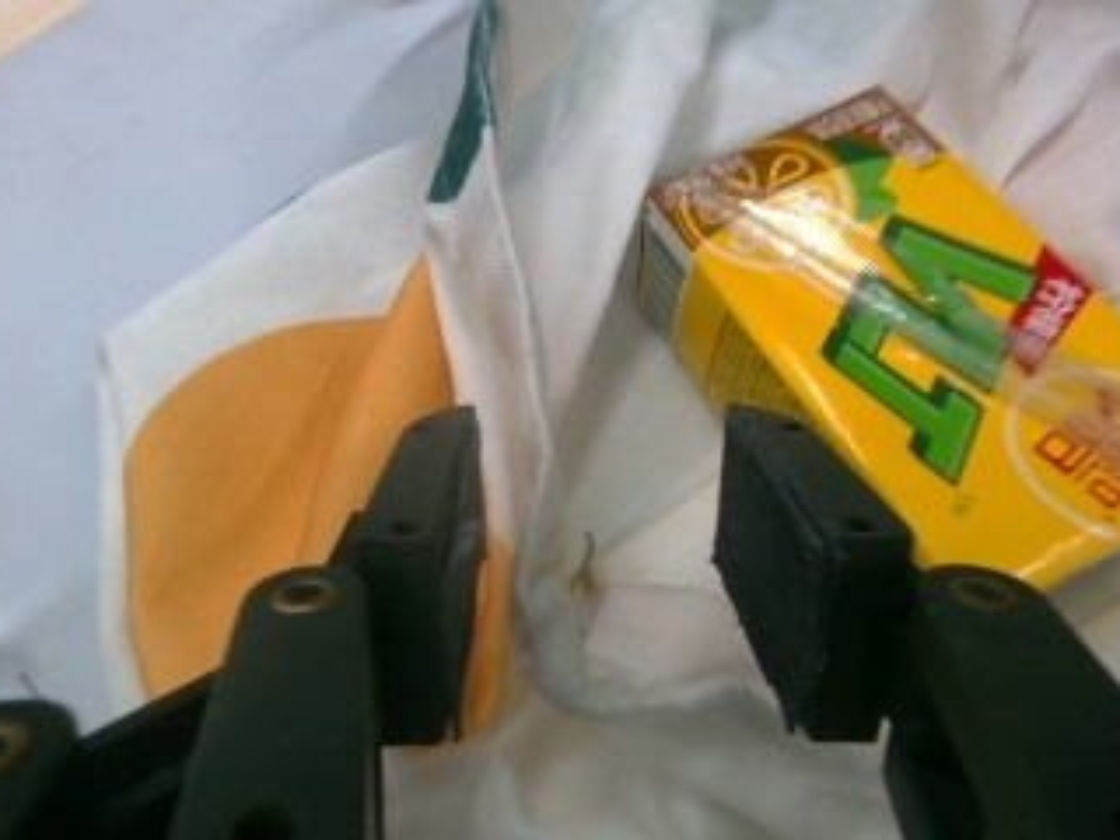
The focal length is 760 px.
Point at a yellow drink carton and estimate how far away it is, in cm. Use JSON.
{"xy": [866, 306], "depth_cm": 14.9}
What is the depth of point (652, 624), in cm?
15.7
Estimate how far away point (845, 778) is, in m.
0.124
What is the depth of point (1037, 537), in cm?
12.7
